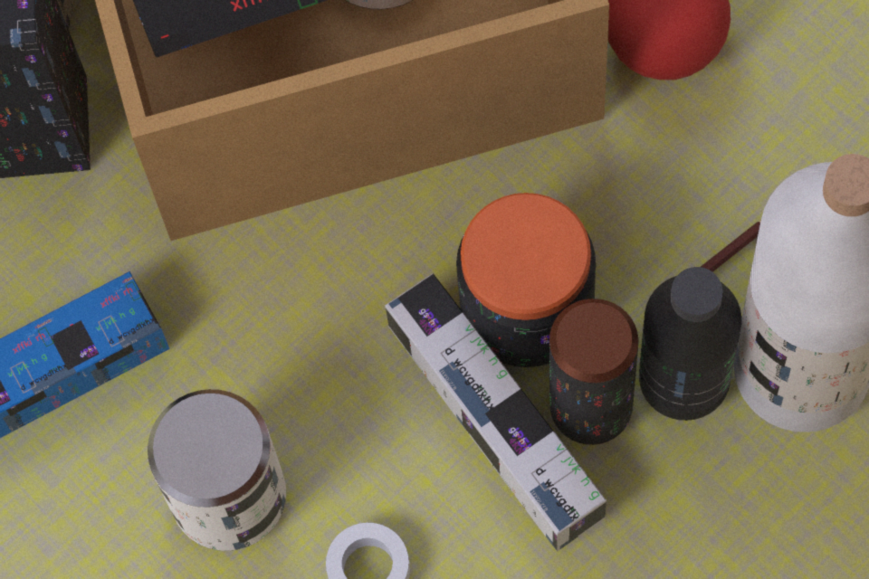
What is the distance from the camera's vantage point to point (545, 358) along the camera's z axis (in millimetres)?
1694

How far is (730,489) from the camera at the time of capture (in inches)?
66.01

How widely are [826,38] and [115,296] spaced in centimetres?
50.7

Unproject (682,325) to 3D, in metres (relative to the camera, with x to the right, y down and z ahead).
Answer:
(0.147, 0.021, 1.571)

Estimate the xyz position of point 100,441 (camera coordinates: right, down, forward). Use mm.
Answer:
(-215, 98, 1706)

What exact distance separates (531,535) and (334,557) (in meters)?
0.126

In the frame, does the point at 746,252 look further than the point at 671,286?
Yes

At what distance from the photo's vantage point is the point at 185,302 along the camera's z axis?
1.737 m

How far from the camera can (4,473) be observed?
1701 millimetres

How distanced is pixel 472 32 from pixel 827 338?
0.288 metres

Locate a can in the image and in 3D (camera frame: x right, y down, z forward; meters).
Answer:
(217, 469), at (-0.129, 0.107, 1.581)

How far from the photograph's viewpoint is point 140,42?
1.801 meters

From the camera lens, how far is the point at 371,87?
162.3 centimetres

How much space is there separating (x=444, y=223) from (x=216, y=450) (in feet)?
0.836

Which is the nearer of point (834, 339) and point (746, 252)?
point (834, 339)

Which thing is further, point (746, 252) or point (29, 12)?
point (746, 252)

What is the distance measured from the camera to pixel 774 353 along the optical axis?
157.7 cm

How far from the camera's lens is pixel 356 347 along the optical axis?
1721mm
